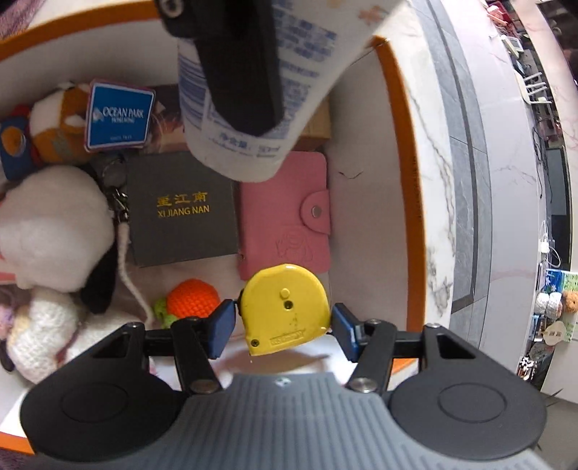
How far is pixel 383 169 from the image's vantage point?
0.169 m

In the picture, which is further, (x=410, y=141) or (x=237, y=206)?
(x=237, y=206)

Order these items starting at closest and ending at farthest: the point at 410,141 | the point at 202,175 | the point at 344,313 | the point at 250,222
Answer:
the point at 344,313
the point at 410,141
the point at 202,175
the point at 250,222

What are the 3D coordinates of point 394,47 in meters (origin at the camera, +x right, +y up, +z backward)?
(0.157, 0.281, -0.287)

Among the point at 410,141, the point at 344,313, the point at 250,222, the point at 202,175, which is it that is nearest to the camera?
the point at 344,313

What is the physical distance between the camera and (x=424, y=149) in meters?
0.310

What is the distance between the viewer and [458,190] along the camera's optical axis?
100.7cm

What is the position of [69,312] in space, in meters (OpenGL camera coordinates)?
(-0.134, -0.043, -0.125)

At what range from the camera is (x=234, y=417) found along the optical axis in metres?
0.045

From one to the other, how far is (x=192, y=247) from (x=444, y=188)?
33.8 centimetres

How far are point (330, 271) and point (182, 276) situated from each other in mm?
124

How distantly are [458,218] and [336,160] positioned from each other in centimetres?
107.3

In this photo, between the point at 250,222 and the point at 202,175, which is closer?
the point at 202,175

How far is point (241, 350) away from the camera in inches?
8.63

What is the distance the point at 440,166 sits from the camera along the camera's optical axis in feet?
1.071

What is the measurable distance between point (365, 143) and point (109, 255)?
190mm

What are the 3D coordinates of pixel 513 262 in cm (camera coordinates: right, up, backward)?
(121.7, -9.7, -105.5)

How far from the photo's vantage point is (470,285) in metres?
1.099

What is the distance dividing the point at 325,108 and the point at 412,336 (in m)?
0.161

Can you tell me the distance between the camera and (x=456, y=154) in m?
0.996

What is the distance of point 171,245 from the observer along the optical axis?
166mm

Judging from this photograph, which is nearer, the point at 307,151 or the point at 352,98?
the point at 352,98

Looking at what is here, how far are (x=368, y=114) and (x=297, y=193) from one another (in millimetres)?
83
